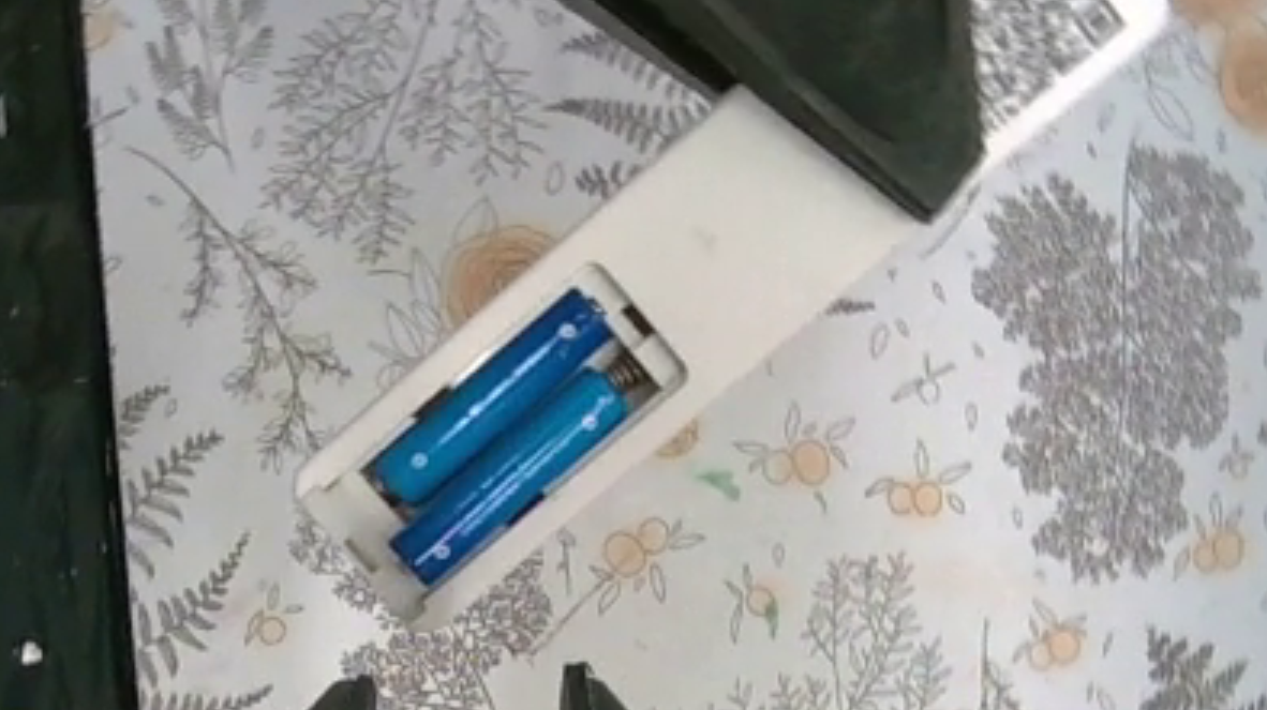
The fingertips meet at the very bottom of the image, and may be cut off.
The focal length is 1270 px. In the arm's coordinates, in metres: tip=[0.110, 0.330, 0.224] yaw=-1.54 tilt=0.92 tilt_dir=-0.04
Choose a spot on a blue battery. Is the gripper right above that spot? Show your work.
Blue battery: pixel (561, 342)
Where the gripper would land: (406, 641)
Offset right in the image ≈ 0.018 m
Offset up in the image ≈ 0.052 m
Image right, in the arm's axes = (cos(yaw), sin(yaw)) = (cos(-1.54), sin(-1.54)) = (0.031, -1.000)
Image up, in the arm's axes = (-sin(yaw), cos(yaw)) = (1.000, 0.031)
Move = offset right × image right + offset up × image up = 0.018 × (0.031, -1.000) + 0.052 × (1.000, 0.031) = (0.053, -0.016) m
New position = tip + move = (0.110, 0.330) + (0.053, -0.016) = (0.163, 0.314) m
Length of the move = √(0.053² + (-0.016)²) = 0.055 m
Lined up (within 0.02 m)? 0.055 ≥ 0.02, so no
